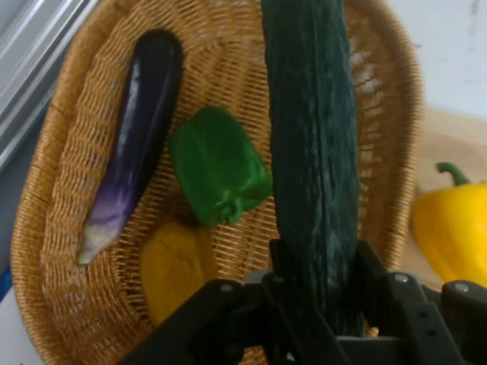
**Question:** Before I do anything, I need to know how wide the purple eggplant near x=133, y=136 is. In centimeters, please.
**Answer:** 4 centimetres

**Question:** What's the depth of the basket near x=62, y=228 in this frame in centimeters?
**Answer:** 36 centimetres

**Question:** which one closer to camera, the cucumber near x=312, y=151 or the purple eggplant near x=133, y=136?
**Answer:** the cucumber

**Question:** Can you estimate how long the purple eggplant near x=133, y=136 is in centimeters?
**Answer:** 18 centimetres

